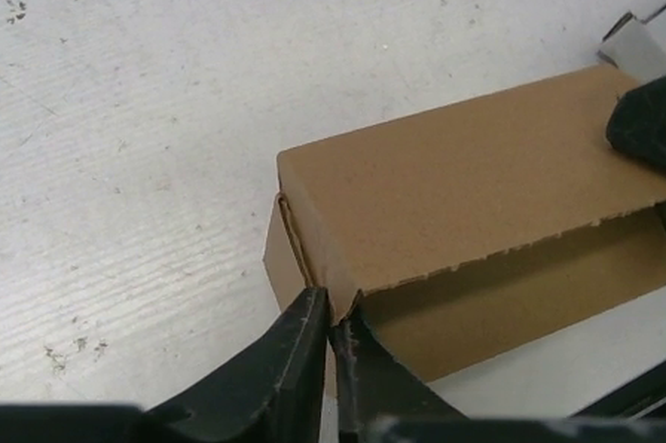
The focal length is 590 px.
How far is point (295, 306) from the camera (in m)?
0.13
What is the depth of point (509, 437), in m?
0.03
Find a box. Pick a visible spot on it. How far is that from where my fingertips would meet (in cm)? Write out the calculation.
Where the fingertips would meet: at (329, 307), depth ≈ 14.9 cm
Box: at (486, 222), depth ≈ 13.0 cm
Forward = object depth − fingertip depth = 13.0 − 14.9 = -1.9 cm
Right of the fingertips ≈ 3.6 cm
Down from the fingertips ≈ -2.1 cm
Distance = √(forward² + right² + down²) = √((-1.9)² + 3.6² + (-2.1)²) = 4.6 cm
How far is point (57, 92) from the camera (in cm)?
25.0
